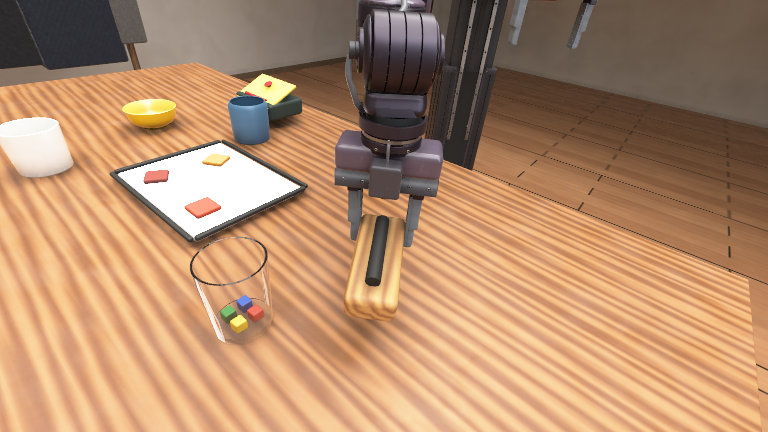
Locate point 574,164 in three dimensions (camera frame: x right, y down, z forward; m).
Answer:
(1.468, -0.397, 2.762)

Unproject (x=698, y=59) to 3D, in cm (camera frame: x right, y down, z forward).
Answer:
(355.7, -177.0, 405.4)

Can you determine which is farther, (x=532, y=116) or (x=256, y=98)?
(x=532, y=116)

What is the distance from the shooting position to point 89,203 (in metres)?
0.570

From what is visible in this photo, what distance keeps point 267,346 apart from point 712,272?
0.653 meters

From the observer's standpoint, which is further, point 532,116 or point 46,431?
point 532,116

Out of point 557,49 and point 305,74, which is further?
point 557,49

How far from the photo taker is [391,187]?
1.174ft

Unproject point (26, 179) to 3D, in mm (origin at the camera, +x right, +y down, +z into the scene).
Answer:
(-609, -62, 611)

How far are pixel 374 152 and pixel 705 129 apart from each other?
483.4cm

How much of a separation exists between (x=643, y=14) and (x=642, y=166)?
258.5 centimetres

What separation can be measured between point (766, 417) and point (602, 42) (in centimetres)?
464.2

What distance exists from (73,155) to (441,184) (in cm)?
71.3

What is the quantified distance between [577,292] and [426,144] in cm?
30.6

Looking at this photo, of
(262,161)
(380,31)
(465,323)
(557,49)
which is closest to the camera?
(380,31)

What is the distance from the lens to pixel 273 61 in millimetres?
4120

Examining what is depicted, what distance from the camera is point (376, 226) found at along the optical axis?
406 mm

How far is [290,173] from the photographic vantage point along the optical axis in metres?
0.698

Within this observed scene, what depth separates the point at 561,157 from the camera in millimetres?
2852

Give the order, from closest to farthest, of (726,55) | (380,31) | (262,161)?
(380,31) → (262,161) → (726,55)

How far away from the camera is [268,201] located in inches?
23.32

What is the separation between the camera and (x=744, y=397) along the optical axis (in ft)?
1.253

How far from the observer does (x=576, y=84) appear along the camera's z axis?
16.100 ft
